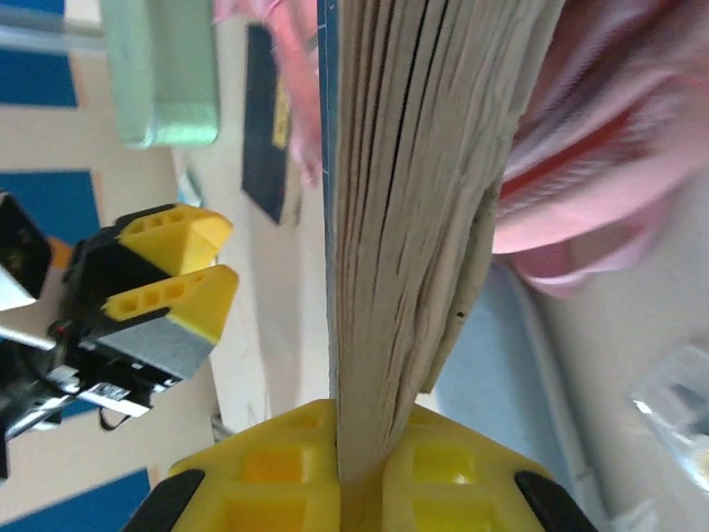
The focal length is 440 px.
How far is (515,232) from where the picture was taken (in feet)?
0.631

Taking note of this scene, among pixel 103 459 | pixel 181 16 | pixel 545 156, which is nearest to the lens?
pixel 545 156

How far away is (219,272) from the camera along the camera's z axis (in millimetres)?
225

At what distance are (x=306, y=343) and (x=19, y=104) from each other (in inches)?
25.56

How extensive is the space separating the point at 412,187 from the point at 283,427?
4.8 centimetres

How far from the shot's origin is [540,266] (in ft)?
0.701

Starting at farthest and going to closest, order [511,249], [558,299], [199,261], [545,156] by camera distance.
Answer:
[199,261] > [558,299] > [511,249] > [545,156]

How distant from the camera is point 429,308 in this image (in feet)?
0.210

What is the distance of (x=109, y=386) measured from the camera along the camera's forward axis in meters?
0.227

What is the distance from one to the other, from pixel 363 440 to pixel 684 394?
0.611ft

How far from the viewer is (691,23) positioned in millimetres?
125

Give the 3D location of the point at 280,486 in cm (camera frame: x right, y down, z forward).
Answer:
(-1.0, 3.1, 6.0)

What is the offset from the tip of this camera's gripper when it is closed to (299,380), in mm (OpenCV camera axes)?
(-62, 98, 408)

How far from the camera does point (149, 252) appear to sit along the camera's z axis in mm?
264

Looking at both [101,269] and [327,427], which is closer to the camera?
[327,427]

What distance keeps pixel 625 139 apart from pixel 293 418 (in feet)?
0.467

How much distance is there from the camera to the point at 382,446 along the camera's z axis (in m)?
0.068

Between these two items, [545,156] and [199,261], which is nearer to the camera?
[545,156]

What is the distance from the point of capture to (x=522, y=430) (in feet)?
0.721

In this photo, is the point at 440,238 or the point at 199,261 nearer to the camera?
the point at 440,238

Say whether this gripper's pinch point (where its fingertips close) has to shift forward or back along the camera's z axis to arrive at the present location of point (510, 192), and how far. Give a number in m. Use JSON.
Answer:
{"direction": "forward", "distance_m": 0.093}

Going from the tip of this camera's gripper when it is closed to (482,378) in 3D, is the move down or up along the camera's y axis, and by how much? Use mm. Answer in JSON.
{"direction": "down", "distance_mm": 27}

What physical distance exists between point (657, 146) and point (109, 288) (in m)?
0.272

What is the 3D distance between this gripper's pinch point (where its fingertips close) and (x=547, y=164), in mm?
132

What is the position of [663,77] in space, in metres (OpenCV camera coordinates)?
(0.095, -0.058, 0.132)

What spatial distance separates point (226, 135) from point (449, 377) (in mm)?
450

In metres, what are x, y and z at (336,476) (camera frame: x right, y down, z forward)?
(-0.002, 0.031, 0.064)
